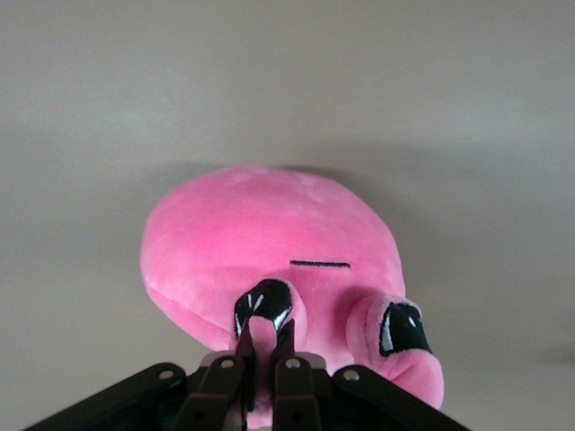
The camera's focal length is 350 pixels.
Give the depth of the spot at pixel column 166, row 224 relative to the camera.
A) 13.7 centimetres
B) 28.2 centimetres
B)
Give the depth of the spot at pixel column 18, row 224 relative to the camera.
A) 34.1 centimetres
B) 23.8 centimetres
A)
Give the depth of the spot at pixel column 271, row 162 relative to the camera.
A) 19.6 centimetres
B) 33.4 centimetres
B)
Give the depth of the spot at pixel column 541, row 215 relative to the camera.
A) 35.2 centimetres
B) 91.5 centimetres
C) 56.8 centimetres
A)
